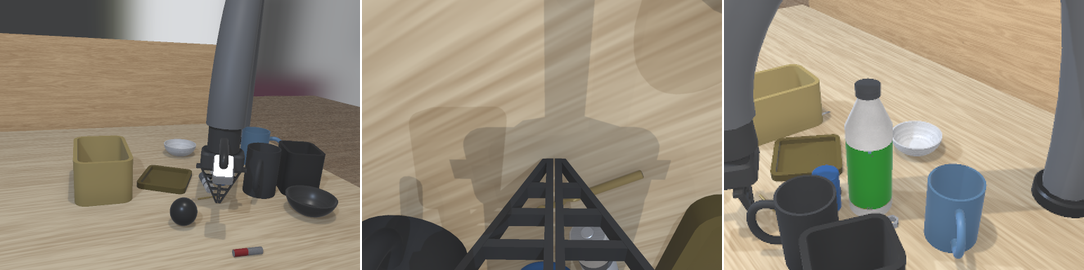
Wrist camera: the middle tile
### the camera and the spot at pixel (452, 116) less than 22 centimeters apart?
Yes

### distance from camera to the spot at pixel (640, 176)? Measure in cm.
12.9 centimeters

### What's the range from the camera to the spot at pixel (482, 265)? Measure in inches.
7.3 inches

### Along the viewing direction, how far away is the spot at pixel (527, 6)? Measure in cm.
9.2 centimeters

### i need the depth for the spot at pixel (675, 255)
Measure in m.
0.156 meters

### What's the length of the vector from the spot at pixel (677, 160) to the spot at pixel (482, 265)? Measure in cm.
12.9 centimeters

